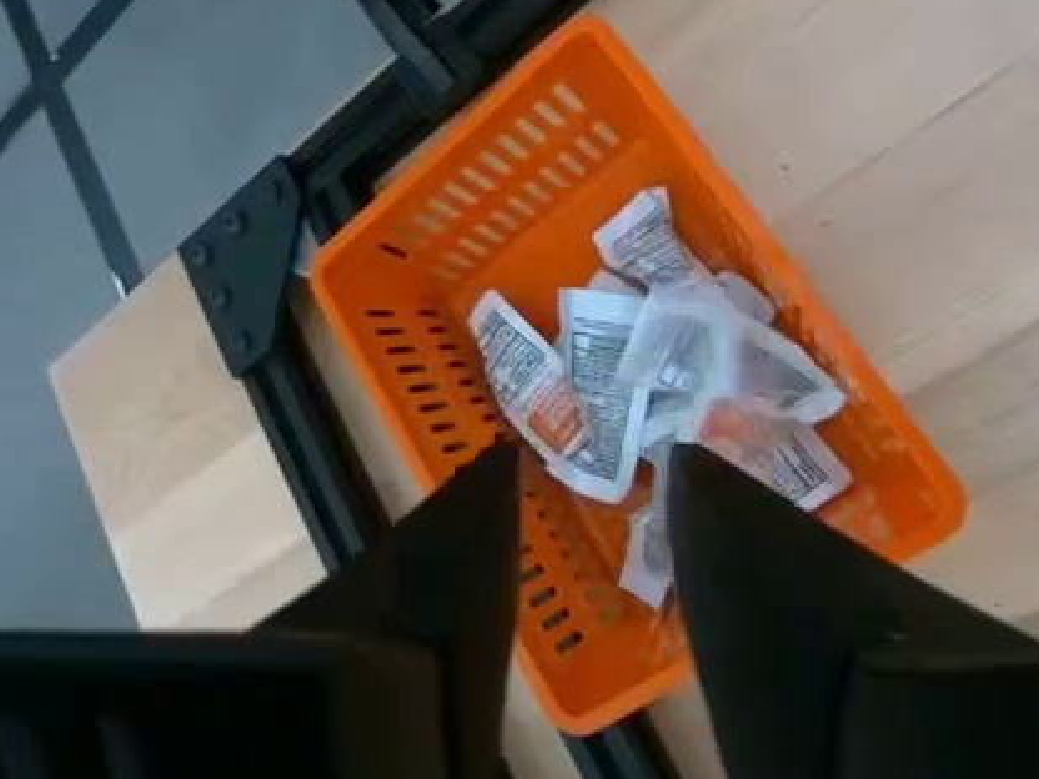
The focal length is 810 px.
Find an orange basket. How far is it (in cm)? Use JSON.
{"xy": [483, 220], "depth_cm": 25.8}
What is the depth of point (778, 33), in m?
0.243
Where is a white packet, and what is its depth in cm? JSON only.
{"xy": [533, 390], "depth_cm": 25.6}
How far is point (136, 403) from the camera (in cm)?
35.2
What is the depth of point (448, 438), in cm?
23.9
